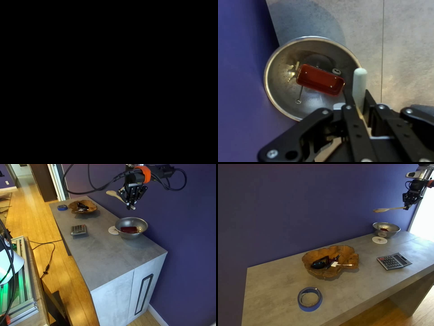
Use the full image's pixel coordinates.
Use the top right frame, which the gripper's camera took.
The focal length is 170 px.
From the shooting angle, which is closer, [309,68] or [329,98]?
[309,68]

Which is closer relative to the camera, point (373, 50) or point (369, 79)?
point (373, 50)

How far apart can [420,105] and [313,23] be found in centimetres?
34.4

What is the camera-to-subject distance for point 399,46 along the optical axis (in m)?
0.359

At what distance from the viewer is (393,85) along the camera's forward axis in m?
0.409

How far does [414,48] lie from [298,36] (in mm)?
252

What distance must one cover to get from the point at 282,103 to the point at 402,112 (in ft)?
0.920

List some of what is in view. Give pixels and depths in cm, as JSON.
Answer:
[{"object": "red rectangular container", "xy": [320, 80], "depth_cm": 36.2}]

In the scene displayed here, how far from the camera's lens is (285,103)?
363 mm

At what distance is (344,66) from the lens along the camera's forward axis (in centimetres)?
36.5

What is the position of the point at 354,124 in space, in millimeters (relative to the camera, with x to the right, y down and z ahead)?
(17, 26, 99)

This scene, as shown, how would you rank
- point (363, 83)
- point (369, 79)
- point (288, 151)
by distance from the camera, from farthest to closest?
point (369, 79), point (363, 83), point (288, 151)

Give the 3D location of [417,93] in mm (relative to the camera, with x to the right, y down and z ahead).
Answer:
(233, 32, 419)

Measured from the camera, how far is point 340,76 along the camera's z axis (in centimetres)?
37.1

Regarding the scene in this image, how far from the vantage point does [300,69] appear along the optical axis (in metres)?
0.339

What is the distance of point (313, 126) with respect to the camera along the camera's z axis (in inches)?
4.08

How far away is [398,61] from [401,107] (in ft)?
0.451

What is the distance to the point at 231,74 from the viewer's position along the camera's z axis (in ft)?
0.798
